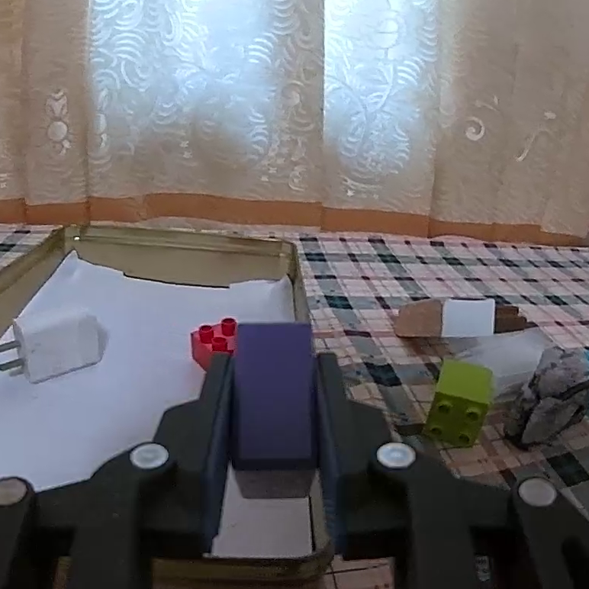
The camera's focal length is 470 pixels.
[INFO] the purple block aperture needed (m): 0.017
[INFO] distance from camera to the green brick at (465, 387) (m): 0.229
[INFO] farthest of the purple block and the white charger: white charger
